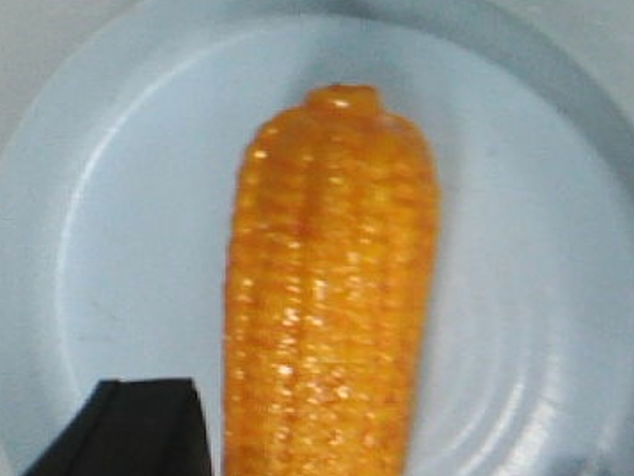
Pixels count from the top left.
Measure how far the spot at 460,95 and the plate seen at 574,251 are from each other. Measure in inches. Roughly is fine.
Just about 2 in.

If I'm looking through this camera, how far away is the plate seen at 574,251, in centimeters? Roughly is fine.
Roughly 21 cm.

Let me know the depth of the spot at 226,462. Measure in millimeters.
205 mm.

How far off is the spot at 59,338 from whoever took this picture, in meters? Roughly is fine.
Approximately 0.25 m.

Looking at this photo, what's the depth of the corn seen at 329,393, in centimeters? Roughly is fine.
Around 19 cm.

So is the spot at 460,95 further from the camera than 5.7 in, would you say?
Yes

